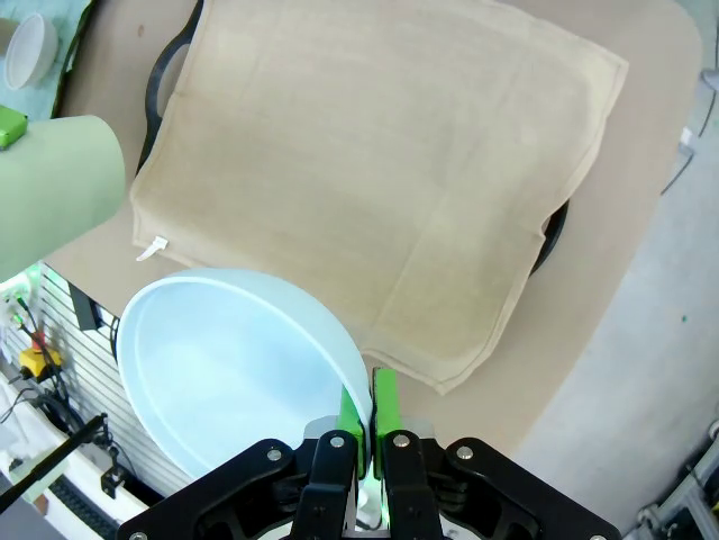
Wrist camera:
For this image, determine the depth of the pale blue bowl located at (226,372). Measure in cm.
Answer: 16.7 cm
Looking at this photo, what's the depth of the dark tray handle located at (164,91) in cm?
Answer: 38.2 cm
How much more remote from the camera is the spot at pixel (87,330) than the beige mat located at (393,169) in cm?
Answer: 31.3 cm
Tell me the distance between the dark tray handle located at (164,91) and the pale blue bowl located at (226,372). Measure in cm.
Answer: 36.6 cm
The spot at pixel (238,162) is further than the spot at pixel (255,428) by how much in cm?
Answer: 20.9 cm
